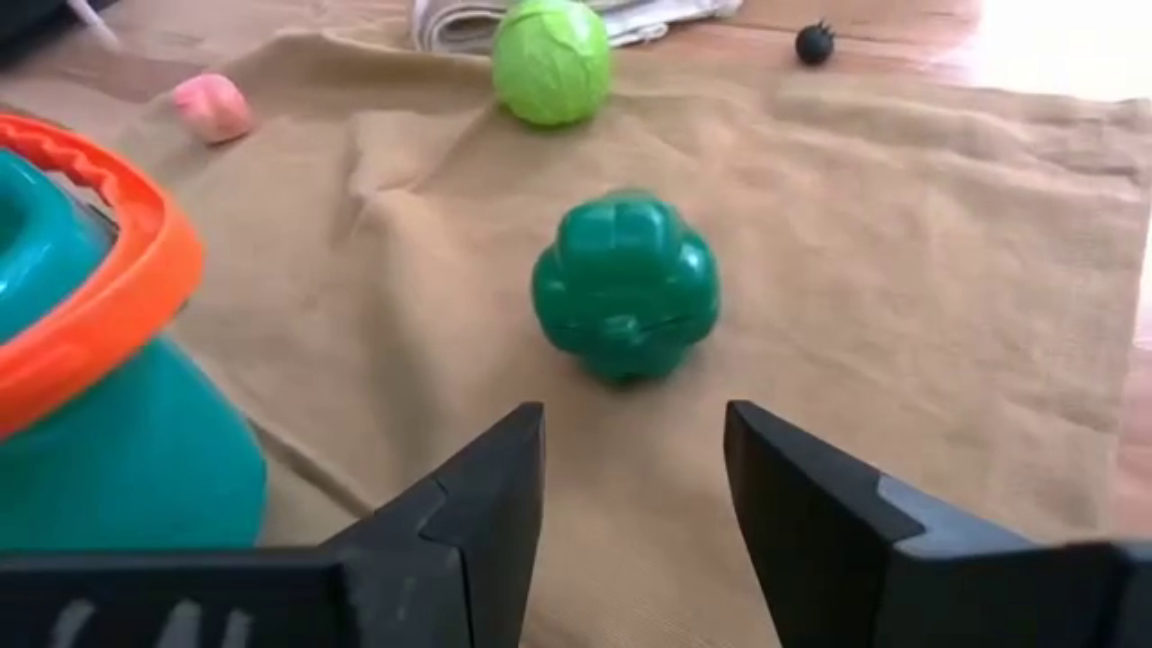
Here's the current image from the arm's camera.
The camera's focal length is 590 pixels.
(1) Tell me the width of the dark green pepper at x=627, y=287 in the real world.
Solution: about 4.5 centimeters
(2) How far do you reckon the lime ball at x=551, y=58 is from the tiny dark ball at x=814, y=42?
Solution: about 10.7 centimeters
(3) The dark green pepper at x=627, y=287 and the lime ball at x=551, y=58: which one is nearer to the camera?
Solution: the dark green pepper
